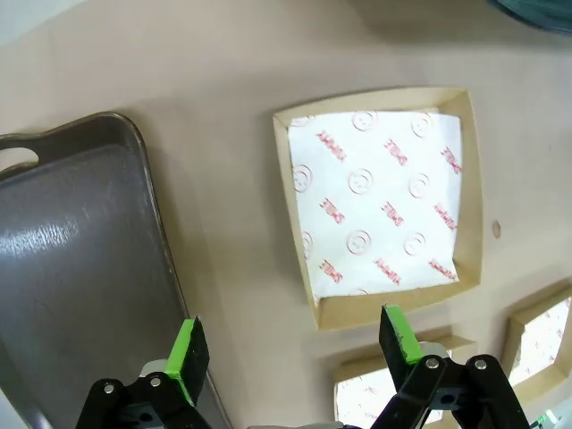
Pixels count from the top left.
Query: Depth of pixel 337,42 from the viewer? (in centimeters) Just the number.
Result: 19.4
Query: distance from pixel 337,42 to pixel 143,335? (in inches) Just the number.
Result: 10.4
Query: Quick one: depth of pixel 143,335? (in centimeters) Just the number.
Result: 23.4
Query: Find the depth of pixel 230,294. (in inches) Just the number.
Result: 9.2
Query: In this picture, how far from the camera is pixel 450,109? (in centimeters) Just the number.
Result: 20.3
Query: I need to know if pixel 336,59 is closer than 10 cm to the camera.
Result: No
